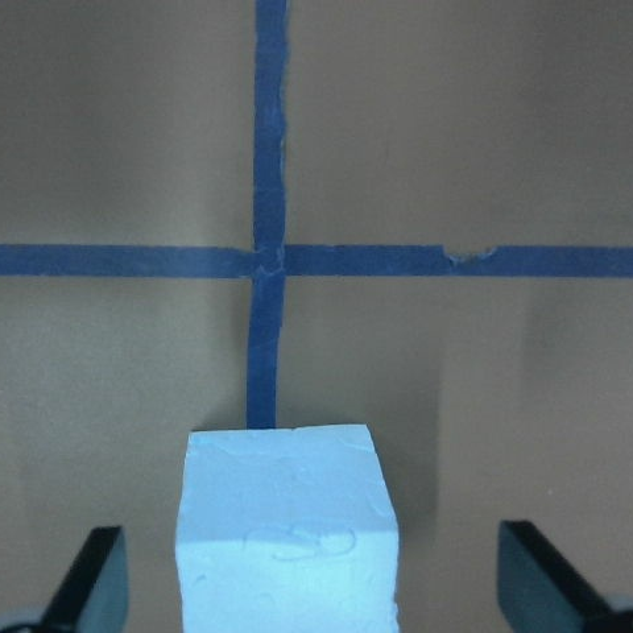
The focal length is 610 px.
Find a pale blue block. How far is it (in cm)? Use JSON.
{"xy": [288, 543], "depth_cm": 15.5}
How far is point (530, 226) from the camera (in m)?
0.188
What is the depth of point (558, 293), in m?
0.194
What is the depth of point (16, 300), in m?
0.195
